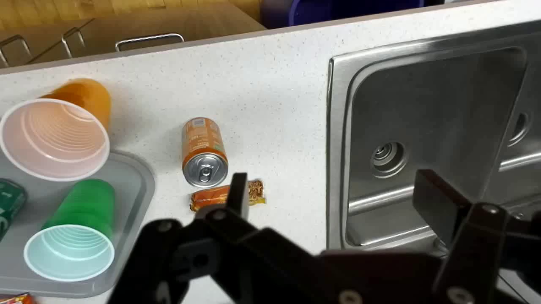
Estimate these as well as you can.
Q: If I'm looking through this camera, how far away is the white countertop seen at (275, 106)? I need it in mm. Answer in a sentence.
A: The white countertop seen at (275, 106) sits 477 millimetres from the camera.
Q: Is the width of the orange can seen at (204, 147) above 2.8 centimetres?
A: Yes.
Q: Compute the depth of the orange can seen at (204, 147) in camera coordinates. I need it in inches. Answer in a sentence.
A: Seen from the camera, the orange can seen at (204, 147) lies at a depth of 14.8 inches.
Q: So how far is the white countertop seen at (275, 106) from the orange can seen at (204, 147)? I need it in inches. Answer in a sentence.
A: As the crow flies, the white countertop seen at (275, 106) to the orange can seen at (204, 147) is 5.9 inches.
